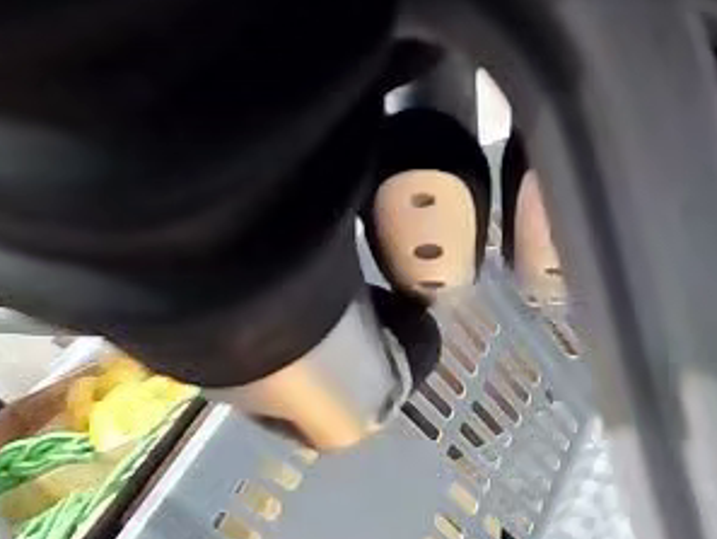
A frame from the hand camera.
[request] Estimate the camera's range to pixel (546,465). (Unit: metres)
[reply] approx. 0.368 metres
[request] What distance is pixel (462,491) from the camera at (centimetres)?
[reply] approx. 33.7 centimetres
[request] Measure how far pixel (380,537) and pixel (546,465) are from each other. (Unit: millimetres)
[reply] approx. 108 millimetres
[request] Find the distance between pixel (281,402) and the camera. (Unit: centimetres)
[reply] approx. 9.4 centimetres
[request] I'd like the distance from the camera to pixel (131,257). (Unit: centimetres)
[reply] approx. 6.4 centimetres
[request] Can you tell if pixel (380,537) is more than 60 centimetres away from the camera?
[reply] nope
